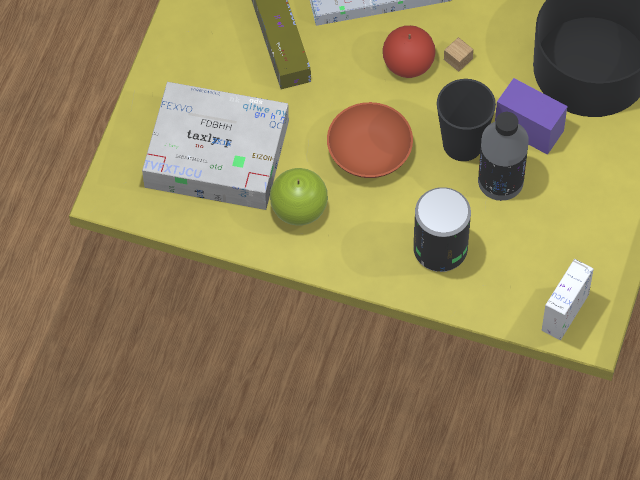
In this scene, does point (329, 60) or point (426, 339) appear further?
point (426, 339)

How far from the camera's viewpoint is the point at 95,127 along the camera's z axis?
4.775m

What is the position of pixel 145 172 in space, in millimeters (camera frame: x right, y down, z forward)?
(-237, -92, 3629)

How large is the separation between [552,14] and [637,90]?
164 mm

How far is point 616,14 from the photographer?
3765mm

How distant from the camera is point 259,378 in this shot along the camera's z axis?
4542mm

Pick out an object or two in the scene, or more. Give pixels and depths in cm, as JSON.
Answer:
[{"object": "cup", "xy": [464, 117], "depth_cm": 368.8}, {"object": "bowl", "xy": [369, 140], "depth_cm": 369.7}]

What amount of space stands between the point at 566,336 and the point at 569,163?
0.265 metres

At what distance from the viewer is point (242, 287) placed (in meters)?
4.623

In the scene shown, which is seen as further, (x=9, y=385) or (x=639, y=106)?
(x=9, y=385)

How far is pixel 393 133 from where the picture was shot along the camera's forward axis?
3.697m

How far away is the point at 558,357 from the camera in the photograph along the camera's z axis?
139.68 inches

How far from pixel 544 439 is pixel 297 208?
41.65 inches

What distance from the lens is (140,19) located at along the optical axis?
4.881 meters

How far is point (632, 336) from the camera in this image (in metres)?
4.572

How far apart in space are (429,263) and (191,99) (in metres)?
0.405

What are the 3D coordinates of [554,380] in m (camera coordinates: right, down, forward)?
(0.399, 0.239, 4.535)
